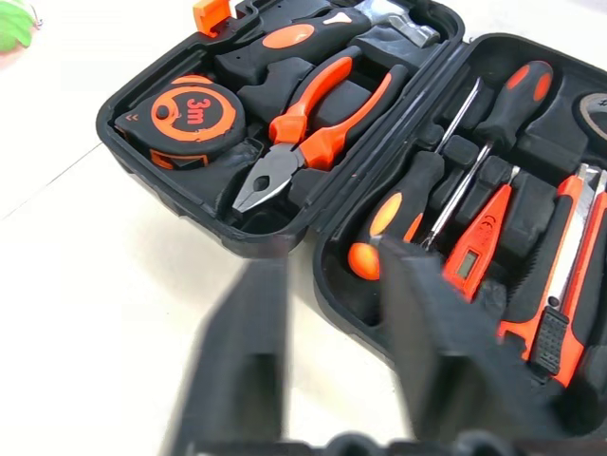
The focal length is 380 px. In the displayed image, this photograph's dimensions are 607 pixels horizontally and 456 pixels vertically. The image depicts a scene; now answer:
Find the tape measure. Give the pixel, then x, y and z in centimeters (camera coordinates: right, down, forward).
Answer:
[186,118], at (-6.2, -6.0, 20.0)

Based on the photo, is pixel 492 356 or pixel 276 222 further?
pixel 276 222

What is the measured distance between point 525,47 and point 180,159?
0.237m

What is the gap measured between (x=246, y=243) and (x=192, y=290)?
0.035 metres

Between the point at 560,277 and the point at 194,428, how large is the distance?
0.190 m

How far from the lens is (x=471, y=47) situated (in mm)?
247

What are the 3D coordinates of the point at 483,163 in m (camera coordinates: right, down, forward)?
(0.101, -0.037, 0.211)

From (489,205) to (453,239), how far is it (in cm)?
2.7

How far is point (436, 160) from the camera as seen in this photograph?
20.6 centimetres

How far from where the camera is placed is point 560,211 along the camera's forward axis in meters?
0.195

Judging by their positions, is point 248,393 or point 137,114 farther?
point 137,114

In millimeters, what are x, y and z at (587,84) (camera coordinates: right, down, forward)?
(184, -94, 240)

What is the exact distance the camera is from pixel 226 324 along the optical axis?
0.224 ft

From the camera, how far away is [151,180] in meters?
0.183

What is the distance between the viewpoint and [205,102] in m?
0.207

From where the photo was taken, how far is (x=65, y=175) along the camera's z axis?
0.653 ft

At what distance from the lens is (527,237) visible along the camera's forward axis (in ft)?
0.612

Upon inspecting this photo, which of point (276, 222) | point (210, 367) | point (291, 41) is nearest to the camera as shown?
point (210, 367)
